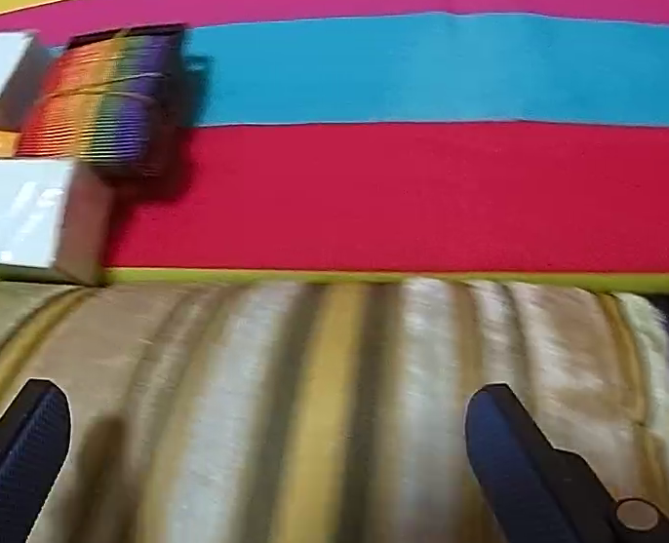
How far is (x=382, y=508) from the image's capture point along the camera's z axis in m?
0.11

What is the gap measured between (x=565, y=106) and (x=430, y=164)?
0.06m

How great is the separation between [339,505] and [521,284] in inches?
3.87

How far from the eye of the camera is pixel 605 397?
0.14m

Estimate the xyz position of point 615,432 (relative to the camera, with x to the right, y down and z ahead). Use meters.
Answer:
(0.068, 0.039, 0.131)

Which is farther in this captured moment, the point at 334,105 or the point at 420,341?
the point at 334,105

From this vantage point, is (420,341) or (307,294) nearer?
(420,341)

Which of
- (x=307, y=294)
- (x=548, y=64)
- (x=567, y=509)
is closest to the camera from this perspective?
(x=567, y=509)

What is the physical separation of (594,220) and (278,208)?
4.48 inches

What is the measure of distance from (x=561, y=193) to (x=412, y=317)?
0.09 metres

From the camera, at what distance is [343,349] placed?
14.5cm

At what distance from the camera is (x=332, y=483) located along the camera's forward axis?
0.385ft

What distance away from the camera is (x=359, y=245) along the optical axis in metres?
0.20

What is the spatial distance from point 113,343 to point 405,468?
0.262 ft

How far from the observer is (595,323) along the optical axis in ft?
0.54

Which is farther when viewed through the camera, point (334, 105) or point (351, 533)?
point (334, 105)

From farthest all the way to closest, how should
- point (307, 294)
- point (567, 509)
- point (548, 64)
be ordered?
point (548, 64), point (307, 294), point (567, 509)

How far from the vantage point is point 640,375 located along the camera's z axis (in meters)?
0.15

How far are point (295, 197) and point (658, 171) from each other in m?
0.14

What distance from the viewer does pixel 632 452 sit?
0.420 ft

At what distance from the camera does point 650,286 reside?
0.19m

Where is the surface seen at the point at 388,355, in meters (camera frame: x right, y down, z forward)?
(0.013, 0.020, 0.143)

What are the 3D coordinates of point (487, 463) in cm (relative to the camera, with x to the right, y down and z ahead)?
(2.8, 3.5, 10.4)
